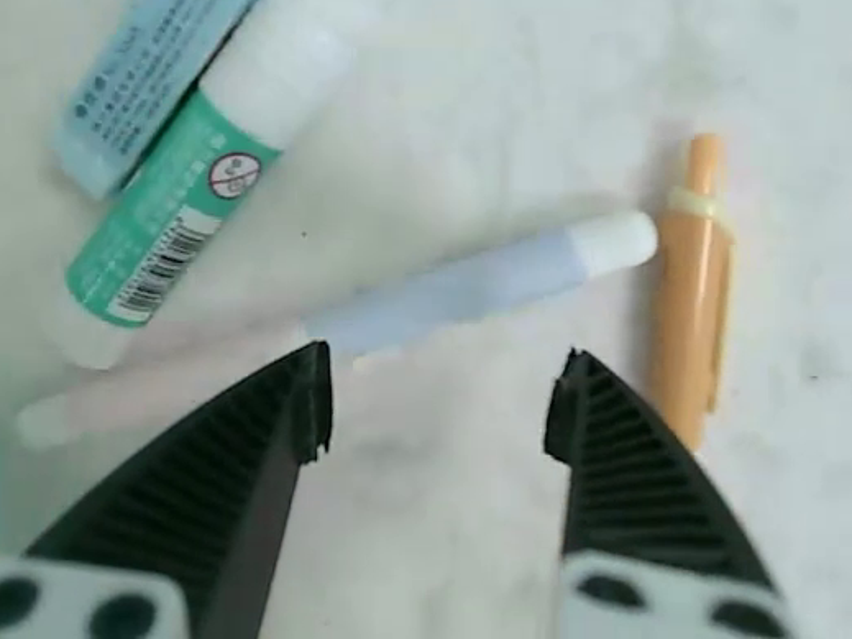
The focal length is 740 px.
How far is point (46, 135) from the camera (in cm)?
15.5
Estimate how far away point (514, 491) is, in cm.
17.5
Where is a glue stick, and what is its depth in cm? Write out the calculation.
Position in the image: (260, 92)
Edges: (152, 153), (231, 212)
Apparent span = sqrt((231 - 152)^2 + (212 - 153)^2) = 99 px
Actual span: about 1.8 cm
Depth = focal length * actual span / apparent span = 740 * 1.8 / 99 = 13.5 cm
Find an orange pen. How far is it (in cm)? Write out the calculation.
Position in the image: (693, 229)
Edges: (659, 289), (728, 294)
Apparent span = sqrt((728 - 659)^2 + (294 - 289)^2) = 69 px
Actual span: about 1.4 cm
Depth = focal length * actual span / apparent span = 740 * 1.4 / 69 = 15.0 cm
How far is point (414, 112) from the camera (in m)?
0.148
